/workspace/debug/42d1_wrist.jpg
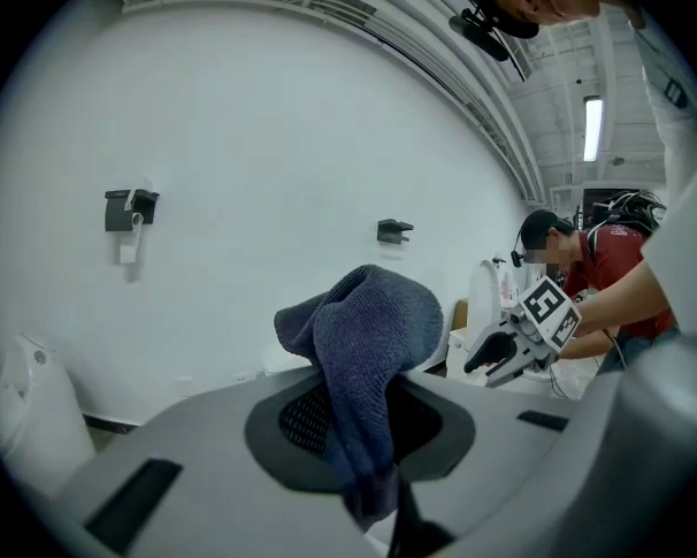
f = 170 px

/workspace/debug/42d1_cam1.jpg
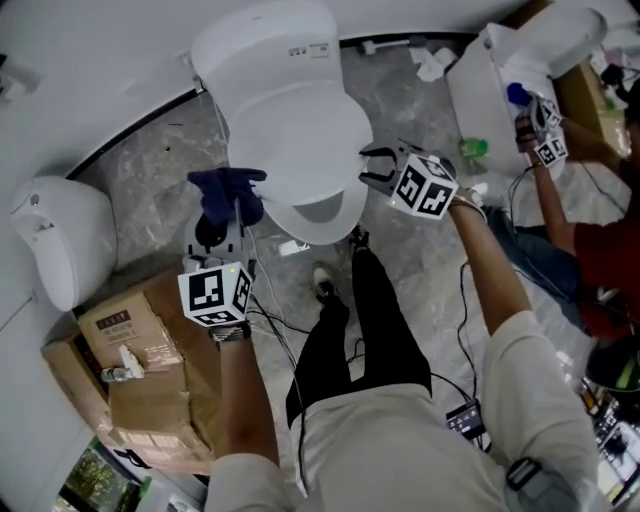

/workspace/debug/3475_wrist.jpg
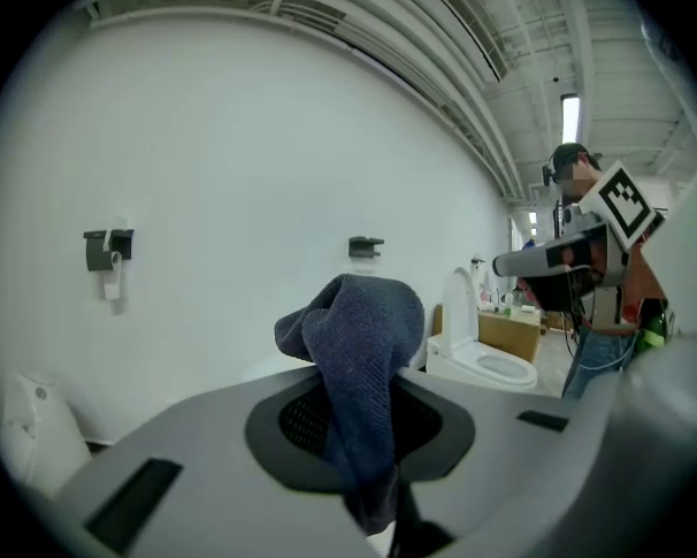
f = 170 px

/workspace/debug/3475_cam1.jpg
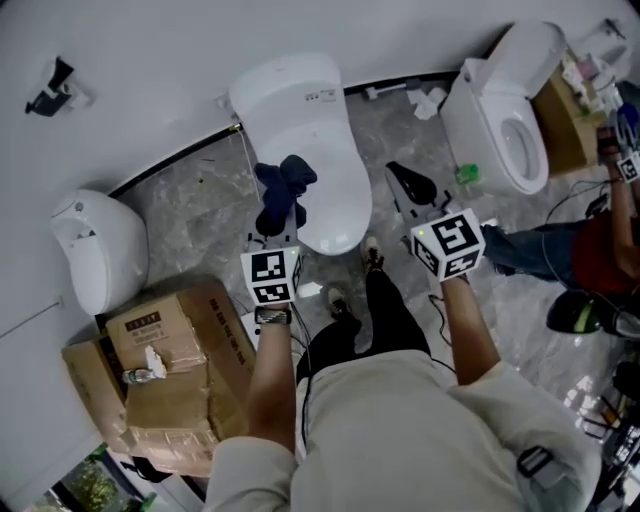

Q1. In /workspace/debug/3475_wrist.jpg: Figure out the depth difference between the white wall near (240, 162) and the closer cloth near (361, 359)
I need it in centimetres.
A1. 49.6

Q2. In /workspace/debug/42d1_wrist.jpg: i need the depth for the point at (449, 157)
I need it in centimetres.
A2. 110.8

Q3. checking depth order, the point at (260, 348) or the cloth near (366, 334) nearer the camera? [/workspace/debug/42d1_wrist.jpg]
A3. cloth near (366, 334)

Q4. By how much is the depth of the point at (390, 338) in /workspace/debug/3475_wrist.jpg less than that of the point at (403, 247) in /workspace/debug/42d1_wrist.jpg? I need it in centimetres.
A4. 86.6

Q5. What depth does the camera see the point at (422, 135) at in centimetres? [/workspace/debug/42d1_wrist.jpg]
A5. 95.2

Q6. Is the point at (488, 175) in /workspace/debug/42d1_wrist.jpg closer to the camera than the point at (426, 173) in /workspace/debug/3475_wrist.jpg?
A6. No.

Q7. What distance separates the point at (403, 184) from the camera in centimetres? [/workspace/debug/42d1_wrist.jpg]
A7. 90.0

